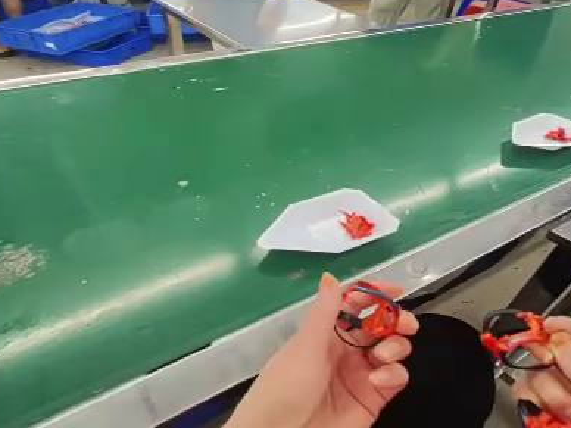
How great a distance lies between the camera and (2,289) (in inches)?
16.16

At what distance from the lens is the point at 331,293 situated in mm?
279

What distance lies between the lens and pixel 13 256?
0.436 metres

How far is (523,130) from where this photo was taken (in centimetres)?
59.9

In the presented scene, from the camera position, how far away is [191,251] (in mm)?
440
